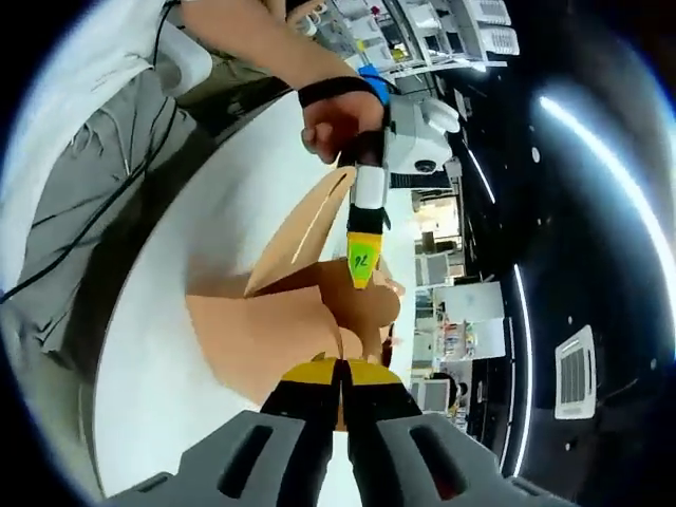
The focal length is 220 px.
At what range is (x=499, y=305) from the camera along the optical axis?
4008 millimetres

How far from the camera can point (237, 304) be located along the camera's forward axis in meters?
0.138

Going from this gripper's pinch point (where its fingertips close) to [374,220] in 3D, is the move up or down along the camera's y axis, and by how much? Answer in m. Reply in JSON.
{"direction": "up", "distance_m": 0.082}

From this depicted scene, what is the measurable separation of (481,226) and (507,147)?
85.69 inches

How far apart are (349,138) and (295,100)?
0.245 metres

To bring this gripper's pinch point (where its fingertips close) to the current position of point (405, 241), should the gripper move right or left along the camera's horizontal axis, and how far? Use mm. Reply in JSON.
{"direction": "right", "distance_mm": 299}

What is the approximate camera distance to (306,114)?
0.192m

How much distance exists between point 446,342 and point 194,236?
4059 mm

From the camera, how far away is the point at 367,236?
16.9cm

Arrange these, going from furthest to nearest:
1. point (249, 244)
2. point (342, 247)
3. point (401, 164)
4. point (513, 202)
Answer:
point (513, 202), point (342, 247), point (249, 244), point (401, 164)

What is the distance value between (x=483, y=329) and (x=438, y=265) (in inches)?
76.50

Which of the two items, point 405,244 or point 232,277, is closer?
point 232,277

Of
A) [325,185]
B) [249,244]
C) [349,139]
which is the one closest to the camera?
[325,185]

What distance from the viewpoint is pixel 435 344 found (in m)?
2.910

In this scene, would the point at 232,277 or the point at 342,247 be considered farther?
the point at 342,247

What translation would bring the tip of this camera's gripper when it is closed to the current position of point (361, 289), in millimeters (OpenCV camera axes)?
(6, -26, 57)

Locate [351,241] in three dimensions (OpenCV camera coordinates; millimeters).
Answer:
(7, -11, 171)

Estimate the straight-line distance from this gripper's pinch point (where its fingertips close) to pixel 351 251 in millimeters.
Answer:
73

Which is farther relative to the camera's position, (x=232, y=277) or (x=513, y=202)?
(x=513, y=202)

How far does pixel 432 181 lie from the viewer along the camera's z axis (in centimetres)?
71.6

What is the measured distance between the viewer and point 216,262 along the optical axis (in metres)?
0.189

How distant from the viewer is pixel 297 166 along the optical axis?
1.068ft

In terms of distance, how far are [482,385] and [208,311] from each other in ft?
19.967

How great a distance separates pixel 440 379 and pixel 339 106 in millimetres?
2749

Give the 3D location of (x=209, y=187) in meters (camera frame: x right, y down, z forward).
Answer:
(-0.131, -0.067, 0.186)

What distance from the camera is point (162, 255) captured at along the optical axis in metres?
0.138

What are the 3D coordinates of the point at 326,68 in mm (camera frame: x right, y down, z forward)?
(-14, -184, 161)
